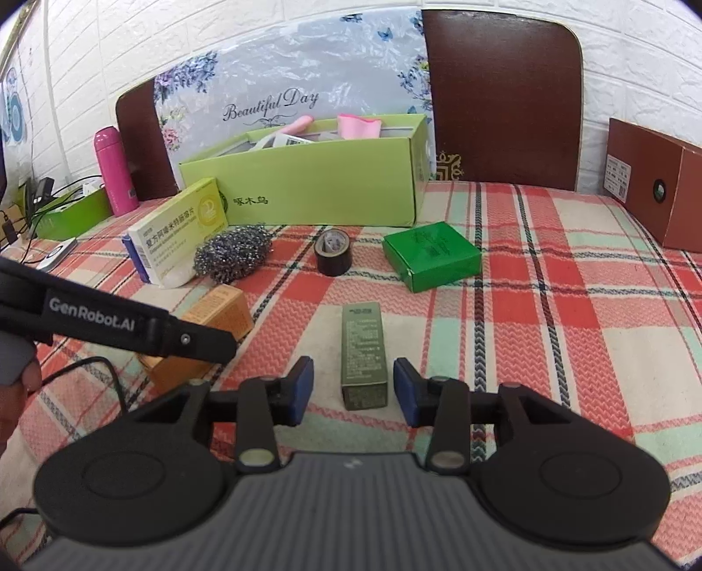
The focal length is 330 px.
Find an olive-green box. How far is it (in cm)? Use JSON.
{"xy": [363, 355], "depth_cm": 14.7}
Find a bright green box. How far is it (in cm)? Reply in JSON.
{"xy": [432, 254], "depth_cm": 24.2}
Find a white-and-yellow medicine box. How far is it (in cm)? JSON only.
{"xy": [176, 228], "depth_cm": 29.7}
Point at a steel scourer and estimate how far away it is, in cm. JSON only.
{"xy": [233, 257], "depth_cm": 24.9}
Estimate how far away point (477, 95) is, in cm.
35.1
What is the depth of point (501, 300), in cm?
21.7
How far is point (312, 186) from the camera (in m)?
0.31
